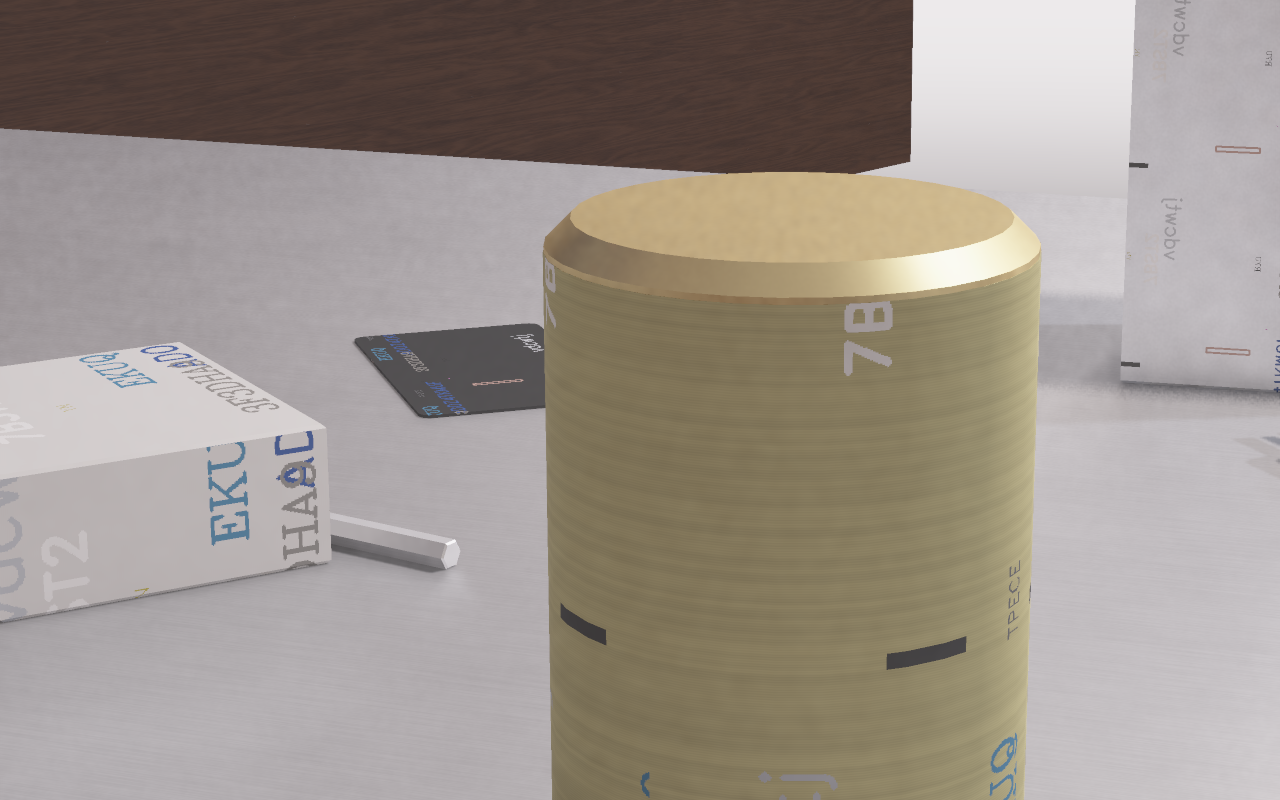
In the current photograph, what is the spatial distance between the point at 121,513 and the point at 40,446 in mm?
23

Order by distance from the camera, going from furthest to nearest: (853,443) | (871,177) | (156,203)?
1. (156,203)
2. (871,177)
3. (853,443)

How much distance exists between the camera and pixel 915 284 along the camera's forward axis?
1.262 feet

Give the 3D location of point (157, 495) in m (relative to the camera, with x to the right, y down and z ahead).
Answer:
(-0.100, 0.020, 0.578)

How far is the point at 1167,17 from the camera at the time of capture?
71.1 centimetres

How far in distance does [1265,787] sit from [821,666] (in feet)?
0.407

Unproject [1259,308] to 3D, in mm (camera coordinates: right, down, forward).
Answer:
(161, -24, 724)

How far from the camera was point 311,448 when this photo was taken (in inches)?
23.35

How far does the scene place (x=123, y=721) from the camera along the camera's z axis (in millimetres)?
516

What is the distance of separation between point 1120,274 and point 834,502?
49.2 centimetres

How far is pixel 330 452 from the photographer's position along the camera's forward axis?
2.240 feet

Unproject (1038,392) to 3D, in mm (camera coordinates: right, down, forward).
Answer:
(104, -2, 731)

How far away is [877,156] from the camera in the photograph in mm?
5972

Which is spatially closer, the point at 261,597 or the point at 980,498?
the point at 980,498

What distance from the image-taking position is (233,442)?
58.4 centimetres

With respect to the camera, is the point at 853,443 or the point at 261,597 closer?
the point at 853,443

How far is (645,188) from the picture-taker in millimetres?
435

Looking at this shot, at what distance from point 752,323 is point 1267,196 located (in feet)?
1.201

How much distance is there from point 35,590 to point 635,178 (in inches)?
18.90

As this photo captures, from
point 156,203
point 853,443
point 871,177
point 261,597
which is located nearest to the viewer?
point 853,443

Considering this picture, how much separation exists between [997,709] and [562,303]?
88 mm

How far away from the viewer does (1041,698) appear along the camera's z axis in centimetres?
52.3
